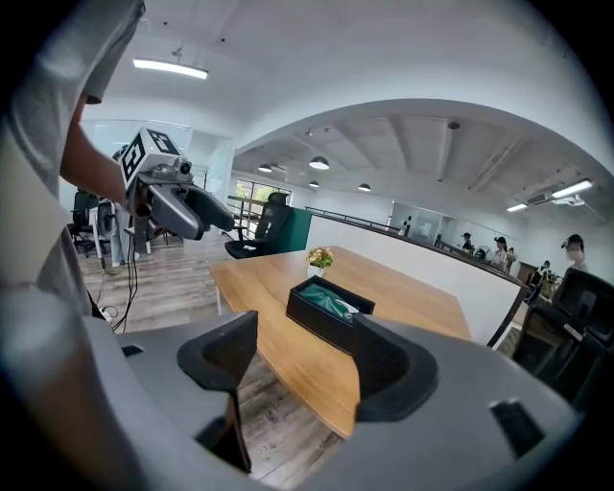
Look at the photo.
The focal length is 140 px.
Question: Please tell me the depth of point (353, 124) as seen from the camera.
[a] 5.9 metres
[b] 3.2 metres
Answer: [b]

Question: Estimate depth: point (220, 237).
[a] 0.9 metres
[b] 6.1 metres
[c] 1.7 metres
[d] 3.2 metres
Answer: [d]

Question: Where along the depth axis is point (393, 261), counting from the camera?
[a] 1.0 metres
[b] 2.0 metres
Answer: [a]

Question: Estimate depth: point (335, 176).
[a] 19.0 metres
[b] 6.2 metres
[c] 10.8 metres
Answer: [b]

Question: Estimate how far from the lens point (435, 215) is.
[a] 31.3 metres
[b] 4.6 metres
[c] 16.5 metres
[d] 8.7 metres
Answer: [b]

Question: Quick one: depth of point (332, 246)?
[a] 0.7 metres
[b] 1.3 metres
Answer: [b]

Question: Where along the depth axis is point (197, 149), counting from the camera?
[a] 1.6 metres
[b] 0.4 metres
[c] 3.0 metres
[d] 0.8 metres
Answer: [c]

